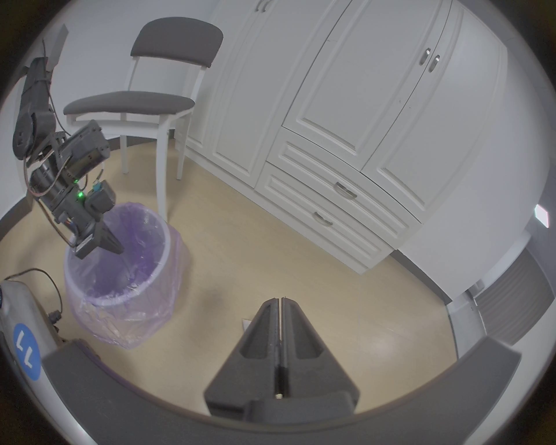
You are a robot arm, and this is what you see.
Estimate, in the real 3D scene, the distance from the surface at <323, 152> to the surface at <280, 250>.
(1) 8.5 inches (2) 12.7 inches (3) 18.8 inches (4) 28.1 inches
3
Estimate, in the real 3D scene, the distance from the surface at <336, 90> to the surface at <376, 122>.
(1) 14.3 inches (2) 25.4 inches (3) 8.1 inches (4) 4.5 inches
3
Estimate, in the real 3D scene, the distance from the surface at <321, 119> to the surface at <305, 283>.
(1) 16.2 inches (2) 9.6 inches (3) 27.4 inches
3
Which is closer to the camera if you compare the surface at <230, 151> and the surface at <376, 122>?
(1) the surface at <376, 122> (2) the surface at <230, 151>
1
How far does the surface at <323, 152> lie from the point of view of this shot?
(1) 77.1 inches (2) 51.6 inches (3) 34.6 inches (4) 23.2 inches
4
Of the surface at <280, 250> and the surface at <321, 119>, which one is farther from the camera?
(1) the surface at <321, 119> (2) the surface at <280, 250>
2
